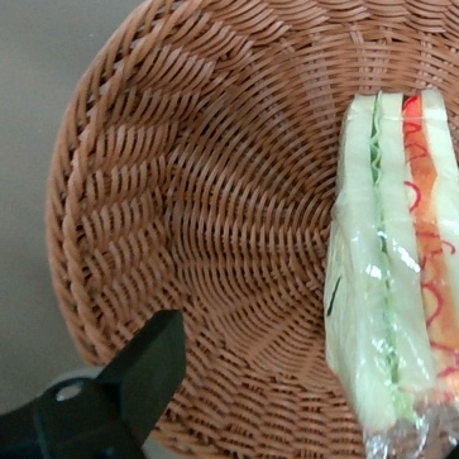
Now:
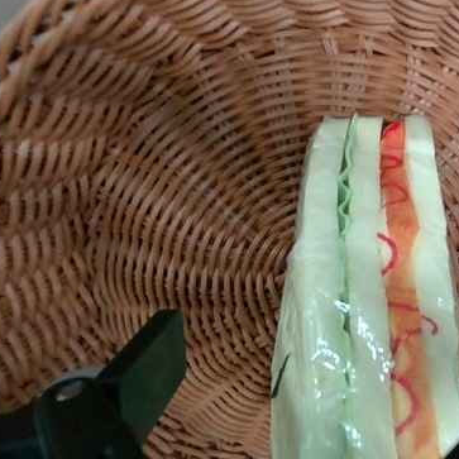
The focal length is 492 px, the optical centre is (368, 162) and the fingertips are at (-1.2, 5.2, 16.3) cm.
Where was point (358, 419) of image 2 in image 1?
[397, 309]
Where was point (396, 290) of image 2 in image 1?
[421, 222]
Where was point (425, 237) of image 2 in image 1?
[442, 182]
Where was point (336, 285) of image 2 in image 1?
[375, 220]
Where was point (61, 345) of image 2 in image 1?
[150, 294]
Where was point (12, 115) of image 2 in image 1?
[115, 105]
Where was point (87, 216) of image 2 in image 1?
[165, 189]
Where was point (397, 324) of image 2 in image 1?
[424, 247]
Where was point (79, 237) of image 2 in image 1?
[159, 206]
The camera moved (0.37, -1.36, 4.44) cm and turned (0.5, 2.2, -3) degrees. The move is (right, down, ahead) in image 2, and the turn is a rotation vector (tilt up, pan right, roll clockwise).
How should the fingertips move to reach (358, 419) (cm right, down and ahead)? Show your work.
In image 1: (397, 309)
Lens distortion: small
With the camera's turn undone = (397, 309) rotated by (-0.5, -2.2, 3) degrees = (370, 314)
Disparity in y = 314 − 419 = -105 px
Pixels from centre = 314 − 162 = 152 px
Depth = (focal length × move down − pixels from centre × move ahead) / disparity = (492 × (-1.36) − 152 × 4.44) / (-105) = (-669.12 − 674.88) / (-105) = -1344 / (-105) = 12.8 cm
Right of the camera = (x − centre x) × depth / focal length = (358 − 368) × 12.8 / 492 = -0.3 cm
Down from the camera = (y − centre y) × depth / focal length = (419 − 162) × 12.8 / 492 = 6.7 cm
From the fingertips = (right, down, depth) − fingertips = (-0.3, 6.7, 12.8) − (-1.2, 5.2, 16.3) = (0.9, 1.5, -3.5) cm
Between the fingers? maybe
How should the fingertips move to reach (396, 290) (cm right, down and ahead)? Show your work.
In image 1: (421, 222)
Lens distortion: small
With the camera's turn undone = (421, 222) rotated by (-0.5, -2.2, 3) degrees = (399, 228)
Disparity in y = 228 − 290 = -62 px
Pixels from centre = 228 − 162 = 66 px
Depth = (focal length × move down − pixels from centre × move ahead) / disparity = (492 × (-1.36) − 66 × 4.44) / (-62) = (-669.12 − 293.04) / (-62) = -962.16 / (-62) = 15.5 cm
Right of the camera = (x − centre x) × depth / focal length = (396 − 368) × 15.5 / 492 = 0.9 cm
Down from the camera = (y − centre y) × depth / focal length = (290 − 162) × 15.5 / 492 = 4.0 cm
From the fingertips = (right, down, depth) − fingertips = (0.9, 4.0, 15.5) − (-1.2, 5.2, 16.3) = (2.1, -1.2, -0.8) cm
Between the fingers? maybe
